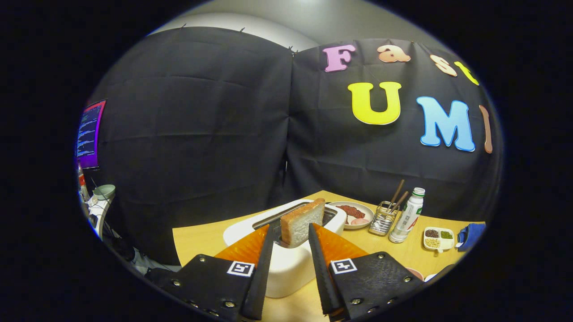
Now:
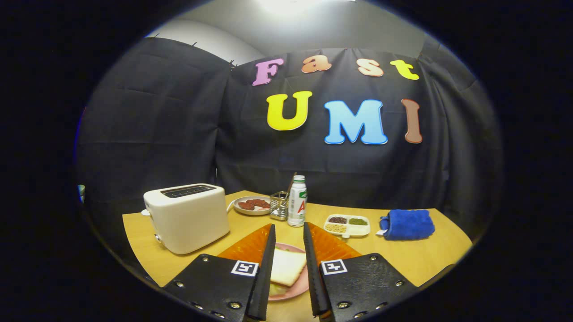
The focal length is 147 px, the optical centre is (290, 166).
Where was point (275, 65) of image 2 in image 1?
[346, 51]
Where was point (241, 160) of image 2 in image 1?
[321, 155]
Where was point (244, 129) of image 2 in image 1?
[324, 119]
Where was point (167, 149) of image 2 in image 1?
[231, 141]
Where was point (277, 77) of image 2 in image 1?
[353, 64]
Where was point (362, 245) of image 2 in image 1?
[443, 261]
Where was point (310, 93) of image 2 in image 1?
[399, 85]
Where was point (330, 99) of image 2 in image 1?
[420, 94]
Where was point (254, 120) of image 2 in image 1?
[334, 110]
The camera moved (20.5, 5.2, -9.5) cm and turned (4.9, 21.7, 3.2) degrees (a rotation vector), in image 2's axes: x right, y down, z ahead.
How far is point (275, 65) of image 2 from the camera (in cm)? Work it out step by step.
Match in image 1: (346, 51)
Lens distortion: too large to triangulate
Depth ≈ 101.2 cm
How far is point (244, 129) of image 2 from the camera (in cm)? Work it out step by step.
Match in image 1: (324, 119)
Lens distortion: too large to triangulate
Depth ≈ 105.8 cm
